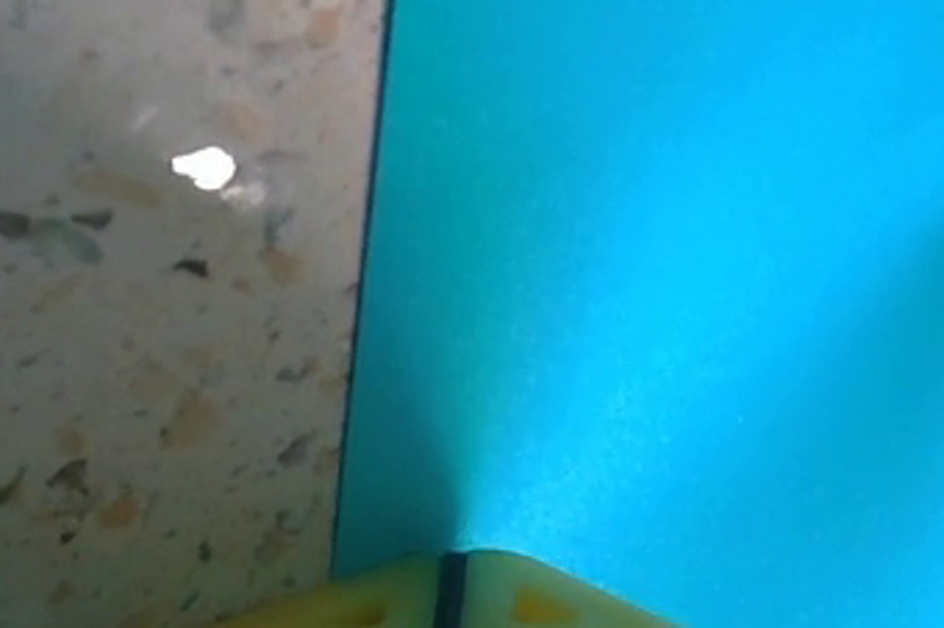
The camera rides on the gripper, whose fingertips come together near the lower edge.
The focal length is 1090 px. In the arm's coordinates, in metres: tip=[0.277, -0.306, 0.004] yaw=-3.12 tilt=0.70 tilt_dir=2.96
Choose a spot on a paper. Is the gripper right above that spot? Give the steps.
Paper: pixel (734, 101)
Spot straight below the gripper: (432, 596)
Error right in the picture ≈ 0.031 m
Error up in the picture ≈ 0.038 m
Picture right, in the arm's axes = (cos(yaw), sin(yaw)) = (cos(-3.12), sin(-3.12)) = (-1.000, -0.022)
Picture up, in the arm's axes = (-sin(yaw), cos(yaw)) = (0.022, -1.000)
Move = error right × picture right + error up × picture up = 0.031 × (-1.000, -0.022) + 0.038 × (0.022, -1.000) = (-0.030, -0.039) m
New position = tip + move = (0.277, -0.306) + (-0.030, -0.039) = (0.247, -0.345) m
Length of the move = √((-0.030)² + (-0.039)²) = 0.049 m
Lined up (within 0.02 m)? 0.049 ≥ 0.02, so no
